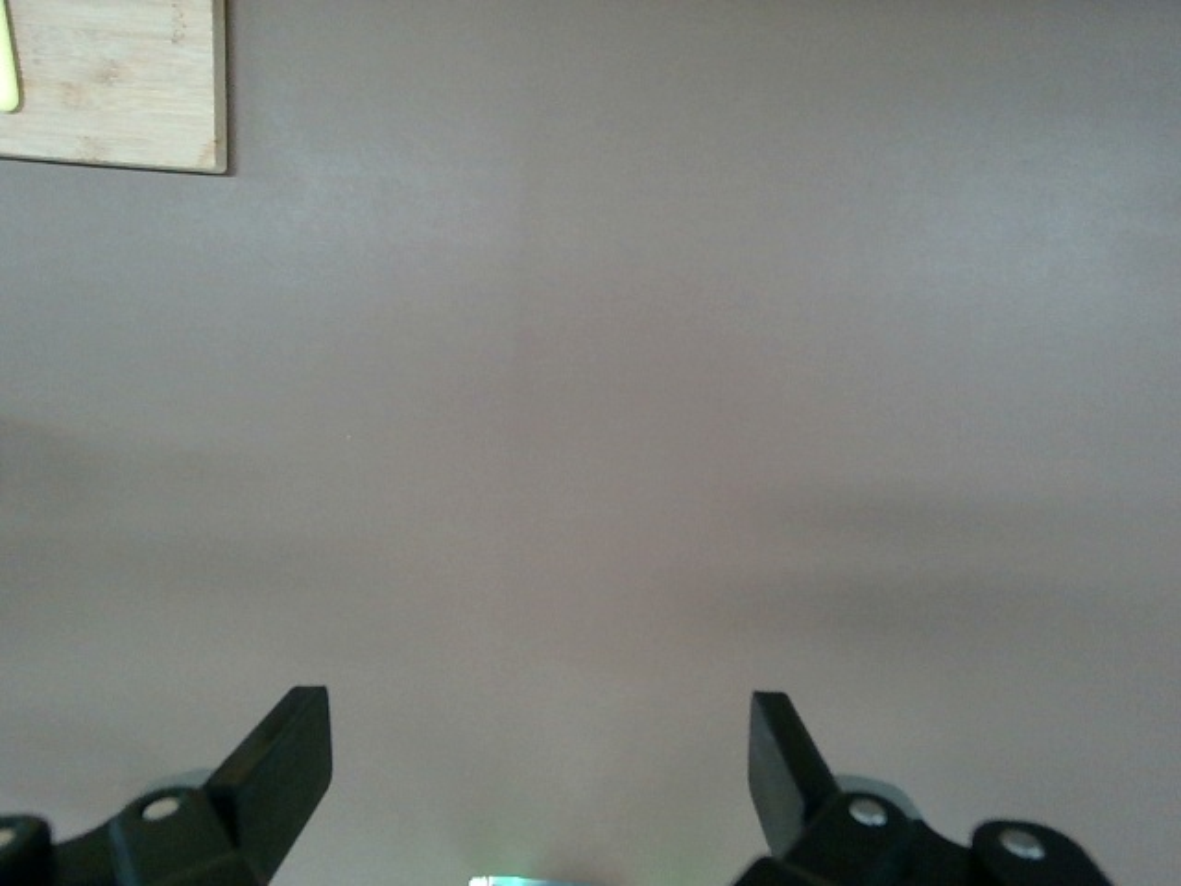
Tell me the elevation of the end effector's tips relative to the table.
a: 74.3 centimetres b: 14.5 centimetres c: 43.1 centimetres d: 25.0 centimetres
c
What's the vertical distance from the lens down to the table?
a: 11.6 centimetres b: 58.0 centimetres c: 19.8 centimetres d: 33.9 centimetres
b
